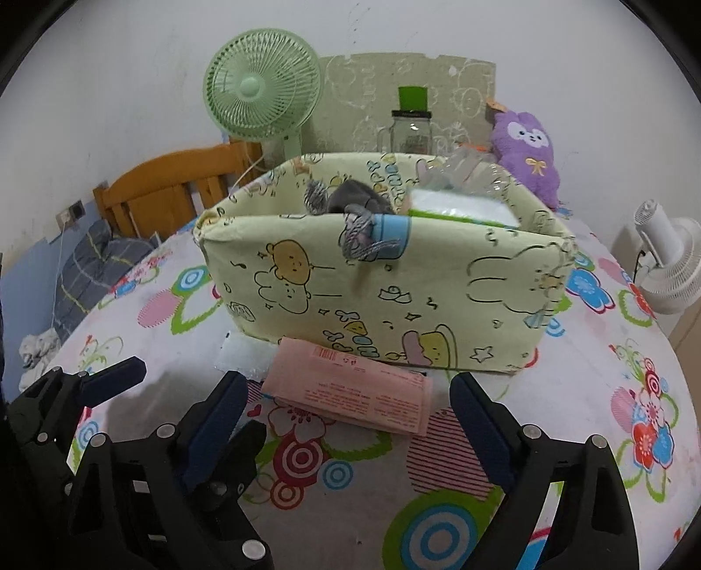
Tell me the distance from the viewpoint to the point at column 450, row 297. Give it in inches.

approximately 4.6 inches

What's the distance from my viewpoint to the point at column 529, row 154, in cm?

approximately 35.2 centimeters

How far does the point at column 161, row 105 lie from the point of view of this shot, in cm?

approximately 51.4 centimeters

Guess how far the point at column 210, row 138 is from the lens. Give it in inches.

approximately 23.0 inches

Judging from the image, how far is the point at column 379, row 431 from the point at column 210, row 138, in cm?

approximately 79.8 centimeters

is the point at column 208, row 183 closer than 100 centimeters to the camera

yes

